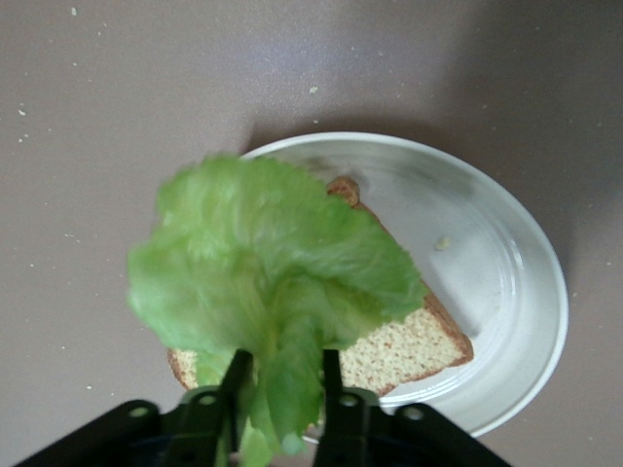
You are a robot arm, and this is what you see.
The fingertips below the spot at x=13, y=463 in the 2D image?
no
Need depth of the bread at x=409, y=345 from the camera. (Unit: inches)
7.5 in
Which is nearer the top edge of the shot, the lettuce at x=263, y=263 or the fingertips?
the lettuce at x=263, y=263
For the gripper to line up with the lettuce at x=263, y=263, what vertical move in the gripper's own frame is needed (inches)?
2.1 in up
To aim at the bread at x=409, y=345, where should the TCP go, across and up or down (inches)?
2.3 in to the right, then 0.0 in up
